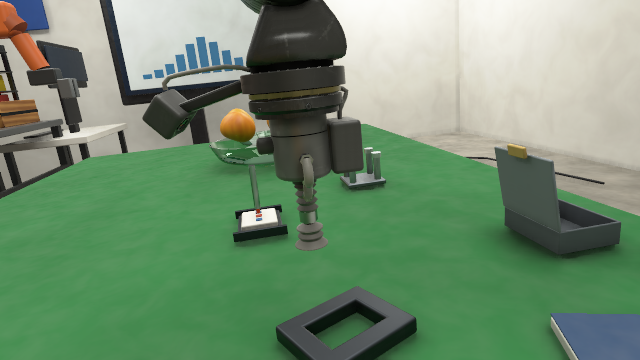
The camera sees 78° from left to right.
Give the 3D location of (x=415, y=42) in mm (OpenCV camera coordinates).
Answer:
(1321, -1903, 5491)

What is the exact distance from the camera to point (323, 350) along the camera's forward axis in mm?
318

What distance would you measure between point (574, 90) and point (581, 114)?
0.239 metres

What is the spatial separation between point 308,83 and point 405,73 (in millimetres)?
5651

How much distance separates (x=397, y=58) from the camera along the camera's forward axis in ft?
18.039

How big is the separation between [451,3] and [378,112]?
177.2 centimetres

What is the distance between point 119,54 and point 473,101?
439.5 cm

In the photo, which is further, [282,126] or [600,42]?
[600,42]

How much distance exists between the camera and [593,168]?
3413 mm

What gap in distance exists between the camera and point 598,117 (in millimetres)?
3519

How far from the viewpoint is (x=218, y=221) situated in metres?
0.697

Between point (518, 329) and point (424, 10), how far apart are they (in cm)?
576.3

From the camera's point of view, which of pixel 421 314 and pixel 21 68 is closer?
pixel 421 314

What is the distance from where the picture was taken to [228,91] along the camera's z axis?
26.7 cm

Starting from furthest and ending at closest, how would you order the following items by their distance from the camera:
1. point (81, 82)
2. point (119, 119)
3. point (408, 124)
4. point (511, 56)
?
point (408, 124), point (119, 119), point (511, 56), point (81, 82)

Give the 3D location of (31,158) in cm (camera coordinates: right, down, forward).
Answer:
(-362.2, -27.0, 498.1)

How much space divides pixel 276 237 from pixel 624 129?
3767mm

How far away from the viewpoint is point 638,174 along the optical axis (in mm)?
3136

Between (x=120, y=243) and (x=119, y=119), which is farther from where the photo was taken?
(x=119, y=119)

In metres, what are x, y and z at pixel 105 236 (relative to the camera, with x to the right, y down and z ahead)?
(-0.368, 0.097, 0.680)

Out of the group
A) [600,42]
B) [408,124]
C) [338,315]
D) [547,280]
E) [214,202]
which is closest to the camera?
[338,315]

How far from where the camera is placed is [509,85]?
465.3cm

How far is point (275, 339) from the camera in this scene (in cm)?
36.3
